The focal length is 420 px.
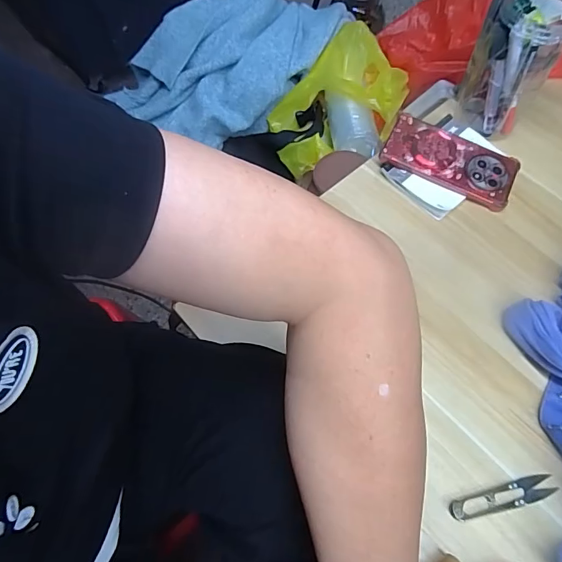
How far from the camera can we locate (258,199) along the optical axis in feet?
0.642

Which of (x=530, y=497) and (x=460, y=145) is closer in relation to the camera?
(x=530, y=497)

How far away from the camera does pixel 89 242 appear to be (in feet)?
0.594

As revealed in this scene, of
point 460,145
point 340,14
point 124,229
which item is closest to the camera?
point 124,229

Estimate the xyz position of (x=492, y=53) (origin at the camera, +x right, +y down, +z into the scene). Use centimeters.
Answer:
(25.1, -26.9, 49.4)

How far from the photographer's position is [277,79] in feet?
2.211

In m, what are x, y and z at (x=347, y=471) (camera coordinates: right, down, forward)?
(0.035, 0.100, 0.219)

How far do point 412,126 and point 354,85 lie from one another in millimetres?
148

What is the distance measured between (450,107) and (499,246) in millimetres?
224

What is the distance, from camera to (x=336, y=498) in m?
0.222

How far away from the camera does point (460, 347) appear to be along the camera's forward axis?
44.2 cm

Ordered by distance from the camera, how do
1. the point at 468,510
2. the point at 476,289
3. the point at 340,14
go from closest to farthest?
the point at 468,510, the point at 476,289, the point at 340,14

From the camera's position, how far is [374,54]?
26.58 inches

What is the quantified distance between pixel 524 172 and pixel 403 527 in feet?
1.580

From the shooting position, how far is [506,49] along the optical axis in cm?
47.3

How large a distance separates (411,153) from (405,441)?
1.340 feet

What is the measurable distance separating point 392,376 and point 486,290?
0.315 meters

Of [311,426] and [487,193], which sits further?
[487,193]

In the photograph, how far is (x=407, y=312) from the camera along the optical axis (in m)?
0.228

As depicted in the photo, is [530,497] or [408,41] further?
[408,41]

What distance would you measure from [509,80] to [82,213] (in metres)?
0.519

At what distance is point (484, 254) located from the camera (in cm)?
49.7

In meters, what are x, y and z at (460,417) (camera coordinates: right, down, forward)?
(0.179, 0.136, 0.413)
